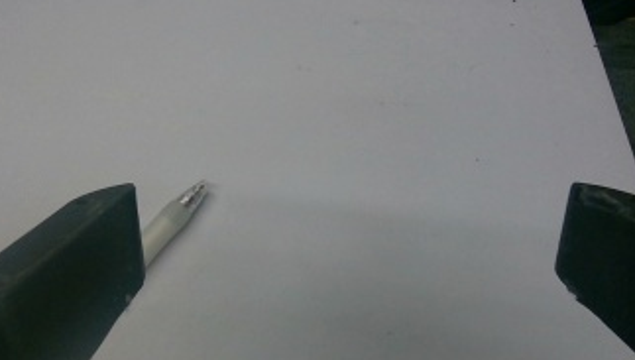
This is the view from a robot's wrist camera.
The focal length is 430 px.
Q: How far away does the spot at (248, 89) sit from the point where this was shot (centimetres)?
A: around 23.1 centimetres
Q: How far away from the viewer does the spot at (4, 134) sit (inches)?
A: around 8.6 inches
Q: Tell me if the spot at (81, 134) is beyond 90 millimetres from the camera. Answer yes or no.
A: yes
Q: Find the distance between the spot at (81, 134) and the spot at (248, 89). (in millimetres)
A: around 89 millimetres
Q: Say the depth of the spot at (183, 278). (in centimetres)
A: around 17.4 centimetres
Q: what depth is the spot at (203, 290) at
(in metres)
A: around 0.171 metres
